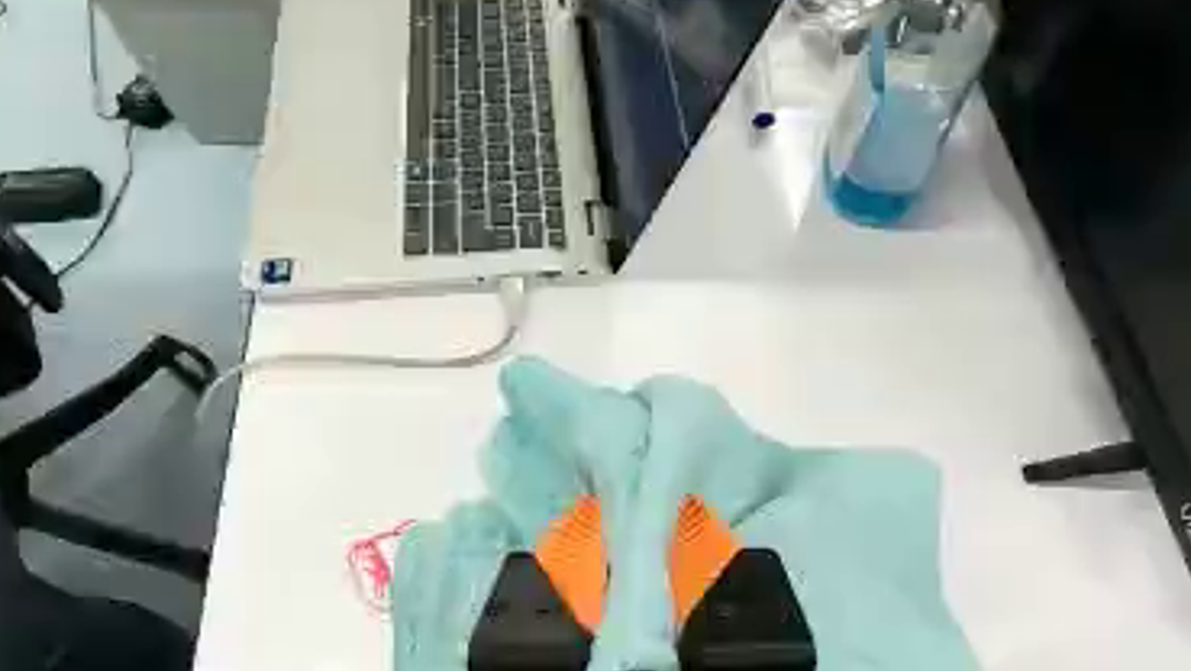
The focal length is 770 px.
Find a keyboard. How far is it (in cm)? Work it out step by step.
Pixel: (482, 188)
Opposite edges: (408, 121), (553, 114)
Size in the image = √((553 − 408)² + (121 − 114)²) = 145 px
Real size ≈ 10.0 cm
Depth = focal length × real size ÷ size in the image = 770 × 10.0 ÷ 145 = 53.1 cm
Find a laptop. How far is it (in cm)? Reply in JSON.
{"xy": [476, 124], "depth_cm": 53.7}
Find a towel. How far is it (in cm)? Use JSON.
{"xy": [847, 517], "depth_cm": 18.4}
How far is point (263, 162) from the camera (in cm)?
50.5
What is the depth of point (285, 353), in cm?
45.2
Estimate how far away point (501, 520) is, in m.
0.188
